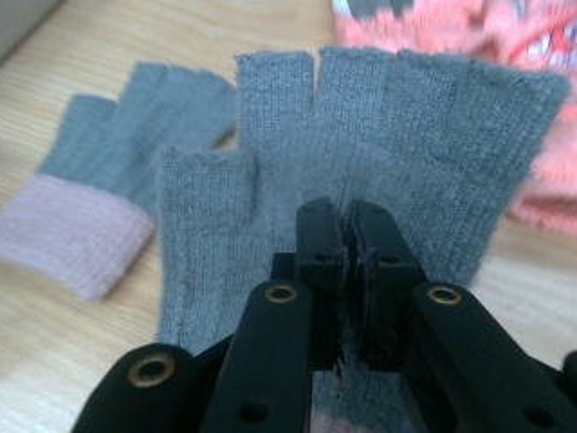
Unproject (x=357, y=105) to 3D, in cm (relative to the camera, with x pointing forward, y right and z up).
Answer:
(10.6, 1.9, 3.0)

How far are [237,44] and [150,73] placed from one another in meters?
0.065

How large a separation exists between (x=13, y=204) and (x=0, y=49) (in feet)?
0.485

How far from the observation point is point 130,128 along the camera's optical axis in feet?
0.785

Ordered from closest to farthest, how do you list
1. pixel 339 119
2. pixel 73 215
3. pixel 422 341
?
1. pixel 422 341
2. pixel 339 119
3. pixel 73 215

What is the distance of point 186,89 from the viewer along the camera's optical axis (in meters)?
0.253

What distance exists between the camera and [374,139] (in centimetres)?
10.6

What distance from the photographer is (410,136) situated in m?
0.102

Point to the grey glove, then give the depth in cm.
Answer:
(386, 136), 10.5 cm

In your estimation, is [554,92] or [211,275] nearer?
[554,92]

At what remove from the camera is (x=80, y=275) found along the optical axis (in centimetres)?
19.0

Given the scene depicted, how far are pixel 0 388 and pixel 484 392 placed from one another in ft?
0.726

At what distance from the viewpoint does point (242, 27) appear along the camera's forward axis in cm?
29.2

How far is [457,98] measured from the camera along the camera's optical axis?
97 millimetres

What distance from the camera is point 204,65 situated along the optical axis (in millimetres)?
276

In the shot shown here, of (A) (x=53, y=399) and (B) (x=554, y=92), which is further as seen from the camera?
(A) (x=53, y=399)

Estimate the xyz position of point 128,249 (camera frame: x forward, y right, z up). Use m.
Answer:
(0.203, -0.081, -0.017)

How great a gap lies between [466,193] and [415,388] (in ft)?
0.167
